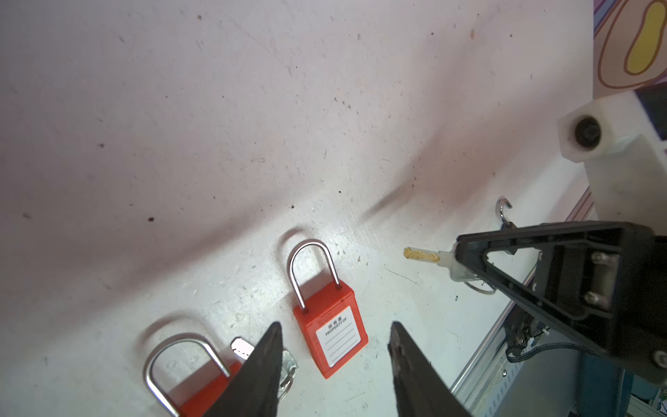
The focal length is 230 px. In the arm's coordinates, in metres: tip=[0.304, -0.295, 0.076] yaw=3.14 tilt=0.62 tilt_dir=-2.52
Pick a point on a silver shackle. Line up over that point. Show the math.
Silver shackle: at (306, 242)
Going straight down, the gripper lands at: (282, 278)
Error right in the picture ≈ 0.013 m
Error up in the picture ≈ 0.024 m
Picture right, in the arm's axes = (cos(yaw), sin(yaw)) = (cos(3.14), sin(3.14)) = (-1.000, 0.002)
Picture up, in the arm's axes = (-sin(yaw), cos(yaw)) = (-0.002, -1.000)
Move = error right · picture right + error up · picture up = 0.013 · (-1.000, 0.002) + 0.024 · (-0.002, -1.000) = (-0.013, -0.024) m
Target = tip + move = (0.304, -0.295) + (-0.013, -0.024) = (0.291, -0.319) m
Length of the move = √((-0.013)² + (-0.024)²) = 0.027 m
Lined up already (within 0.02 m)? 0.027 ≥ 0.02, so no
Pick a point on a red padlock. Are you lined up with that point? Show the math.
Red padlock: at (327, 316)
Going straight down, the gripper lands at: (282, 278)
Error right in the picture ≈ 0.023 m
Error up in the picture ≈ -0.021 m
Picture right, in the arm's axes = (cos(yaw), sin(yaw)) = (cos(3.14), sin(3.14)) = (-1.000, 0.002)
Picture up, in the arm's axes = (-sin(yaw), cos(yaw)) = (-0.002, -1.000)
Move = error right · picture right + error up · picture up = 0.023 · (-1.000, 0.002) + (-0.021) · (-0.002, -1.000) = (-0.023, 0.021) m
Target = tip + move = (0.304, -0.295) + (-0.023, 0.021) = (0.281, -0.274) m
Length of the move = √((-0.023)² + 0.021²) = 0.031 m
Lined up (within 0.02 m)? 0.031 ≥ 0.02, so no
